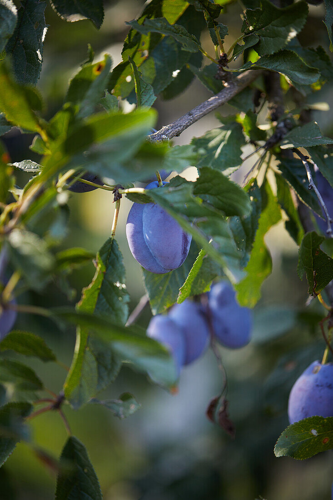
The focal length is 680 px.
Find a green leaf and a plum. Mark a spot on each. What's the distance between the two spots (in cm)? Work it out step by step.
Green leaf: at (88, 347), depth ≈ 34.1 cm
Plum: at (156, 237), depth ≈ 36.5 cm
Gap in the image plane ≈ 6.5 cm
Depth gap = 36.5 - 34.1 = 2.4 cm
Distance = sqrt(gap in the image plane^2 + depth gap^2) = sqrt(6.5^2 + 2.4^2) = 6.9 cm
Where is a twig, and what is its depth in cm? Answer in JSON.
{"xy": [205, 106], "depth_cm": 39.5}
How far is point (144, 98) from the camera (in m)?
0.369
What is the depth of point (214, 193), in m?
0.340
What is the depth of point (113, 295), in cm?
36.7
